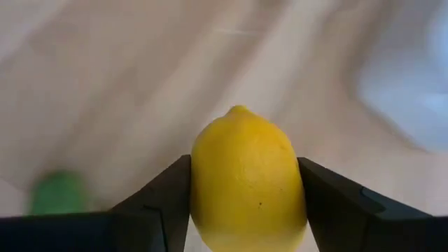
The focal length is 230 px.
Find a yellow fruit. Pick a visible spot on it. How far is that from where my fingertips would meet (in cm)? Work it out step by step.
Where the fingertips would meet: at (246, 166), depth ≈ 10.9 cm
Yellow fruit: at (248, 202), depth ≈ 7.9 cm
Ahead = object depth − fingertip depth = 7.9 − 10.9 = -3.0 cm
Right of the fingertips ≈ -0.2 cm
Down from the fingertips ≈ 0.8 cm
Straight-line distance = √(ahead² + right² + down²) = √((-3.0)² + (-0.2)² + 0.8²) = 3.1 cm
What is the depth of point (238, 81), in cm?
19.4
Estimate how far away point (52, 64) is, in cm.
15.7
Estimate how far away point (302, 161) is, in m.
0.10
